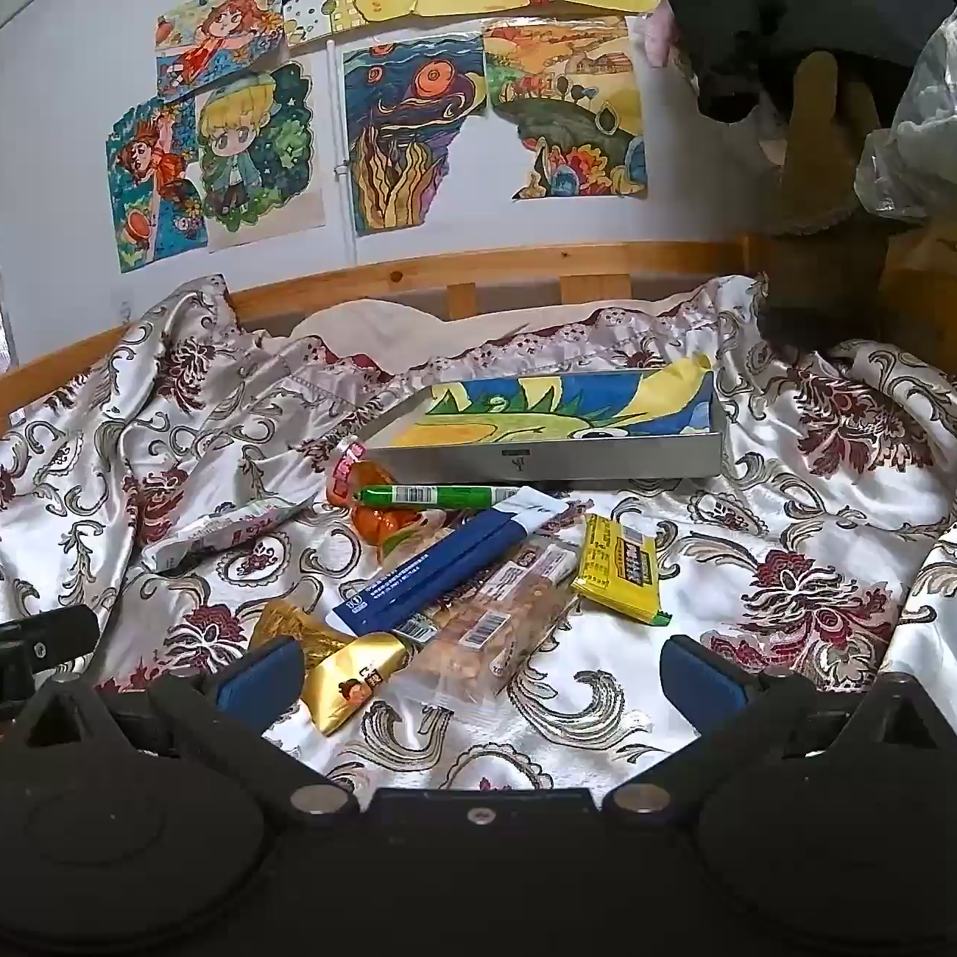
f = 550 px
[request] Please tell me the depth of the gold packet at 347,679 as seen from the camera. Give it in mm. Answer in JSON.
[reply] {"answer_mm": 273}
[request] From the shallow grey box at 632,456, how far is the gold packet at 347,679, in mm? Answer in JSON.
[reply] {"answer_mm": 271}
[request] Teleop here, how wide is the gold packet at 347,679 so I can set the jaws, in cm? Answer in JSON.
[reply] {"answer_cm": 3.0}
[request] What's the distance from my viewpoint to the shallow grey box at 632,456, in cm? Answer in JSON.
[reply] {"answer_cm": 41.9}
